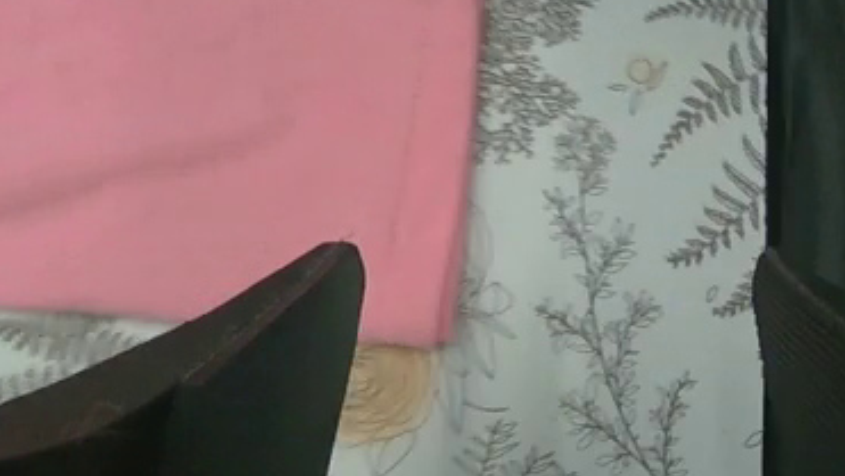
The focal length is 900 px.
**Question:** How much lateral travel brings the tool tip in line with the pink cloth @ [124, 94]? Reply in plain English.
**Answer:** For the pink cloth @ [124, 94]: 119 mm left.

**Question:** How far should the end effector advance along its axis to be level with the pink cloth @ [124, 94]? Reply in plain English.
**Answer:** 88 mm along the approach axis.

